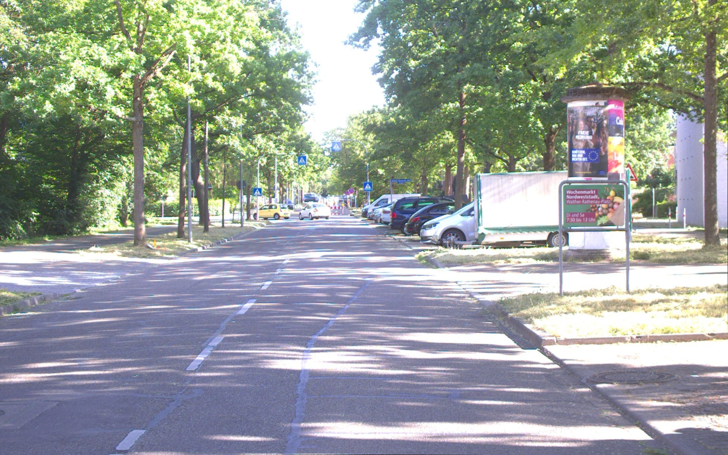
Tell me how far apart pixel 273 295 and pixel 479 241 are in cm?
1669

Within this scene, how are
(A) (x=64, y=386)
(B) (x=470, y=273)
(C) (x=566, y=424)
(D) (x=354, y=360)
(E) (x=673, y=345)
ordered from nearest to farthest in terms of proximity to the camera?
1. (C) (x=566, y=424)
2. (A) (x=64, y=386)
3. (D) (x=354, y=360)
4. (E) (x=673, y=345)
5. (B) (x=470, y=273)

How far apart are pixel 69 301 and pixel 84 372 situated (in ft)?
34.1

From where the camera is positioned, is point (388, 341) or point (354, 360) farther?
point (388, 341)

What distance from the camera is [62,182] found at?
220ft

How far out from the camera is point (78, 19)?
4137 centimetres

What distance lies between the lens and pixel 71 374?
12.1 m

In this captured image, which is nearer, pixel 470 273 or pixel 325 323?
pixel 325 323

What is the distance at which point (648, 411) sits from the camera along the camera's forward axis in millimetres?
9786

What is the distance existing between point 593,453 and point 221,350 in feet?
19.9

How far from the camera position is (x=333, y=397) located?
10.4 m

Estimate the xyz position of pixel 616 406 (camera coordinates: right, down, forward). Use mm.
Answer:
(2035, 1453, 10370)

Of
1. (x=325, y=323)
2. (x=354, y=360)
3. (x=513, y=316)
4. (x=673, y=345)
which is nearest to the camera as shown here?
(x=354, y=360)

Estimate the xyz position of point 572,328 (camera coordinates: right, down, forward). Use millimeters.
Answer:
(2368, 1180, 14583)

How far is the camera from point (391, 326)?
16.3m

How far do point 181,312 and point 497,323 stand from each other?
4679mm

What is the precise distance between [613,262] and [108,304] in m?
13.0

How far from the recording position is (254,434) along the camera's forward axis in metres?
8.74

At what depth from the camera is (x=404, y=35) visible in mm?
46062

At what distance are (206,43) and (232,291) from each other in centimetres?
2463

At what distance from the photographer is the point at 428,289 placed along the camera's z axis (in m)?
23.3

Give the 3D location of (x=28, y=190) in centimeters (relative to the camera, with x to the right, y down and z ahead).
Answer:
(-1535, -149, 5989)
